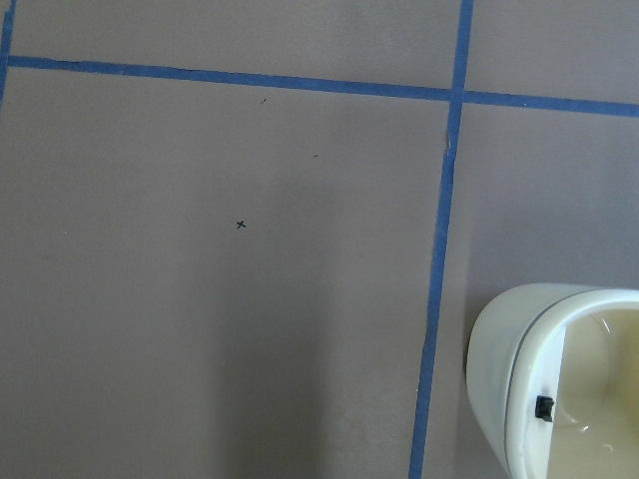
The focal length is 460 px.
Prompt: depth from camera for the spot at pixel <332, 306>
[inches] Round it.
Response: about 15 inches

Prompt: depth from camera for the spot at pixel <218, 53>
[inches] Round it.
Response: about 16 inches

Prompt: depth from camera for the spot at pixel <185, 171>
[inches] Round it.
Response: about 16 inches

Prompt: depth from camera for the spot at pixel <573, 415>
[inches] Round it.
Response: about 14 inches

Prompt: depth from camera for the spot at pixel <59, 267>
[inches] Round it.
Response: about 16 inches

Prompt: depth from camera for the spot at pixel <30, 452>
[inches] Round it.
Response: about 16 inches

